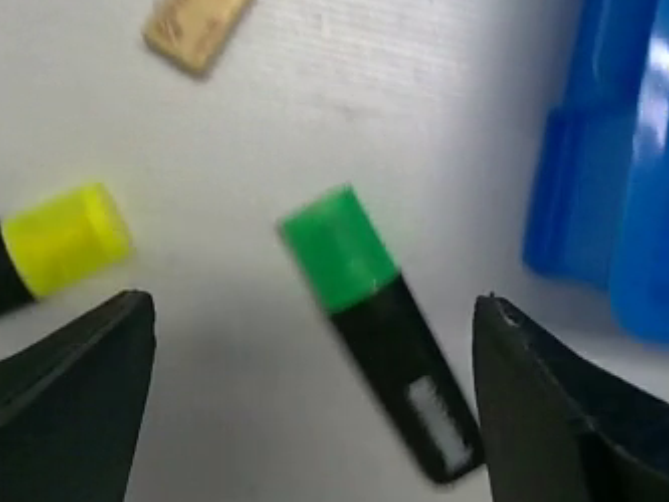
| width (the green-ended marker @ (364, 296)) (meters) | 0.025 |
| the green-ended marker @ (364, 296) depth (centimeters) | 24.7 |
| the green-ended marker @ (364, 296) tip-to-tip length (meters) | 0.104 |
